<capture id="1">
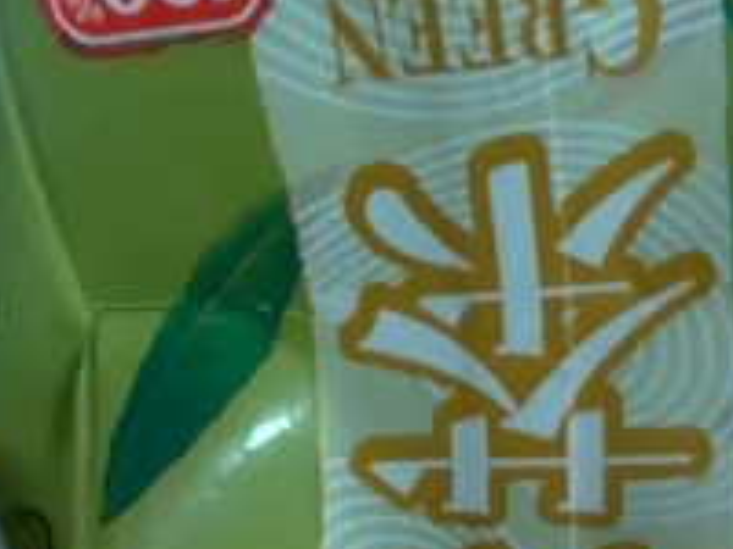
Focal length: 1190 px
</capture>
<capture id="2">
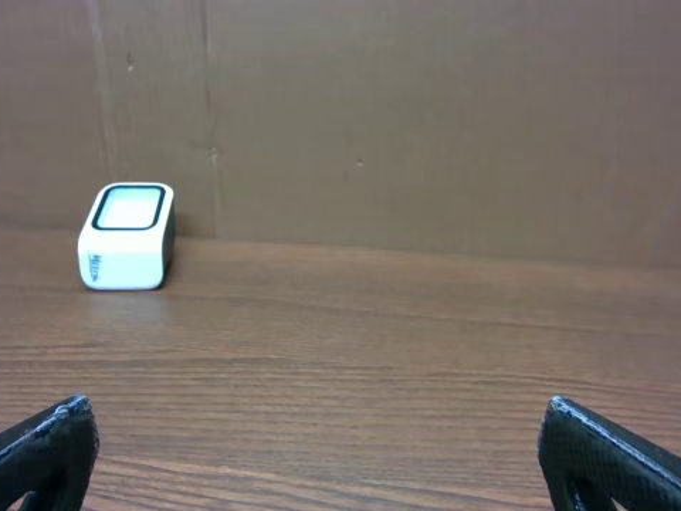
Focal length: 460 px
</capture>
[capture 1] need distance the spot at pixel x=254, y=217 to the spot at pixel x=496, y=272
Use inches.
0.5 in
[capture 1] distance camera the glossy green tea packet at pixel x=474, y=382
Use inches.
2.5 in
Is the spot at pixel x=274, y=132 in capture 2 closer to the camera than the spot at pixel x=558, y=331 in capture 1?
no
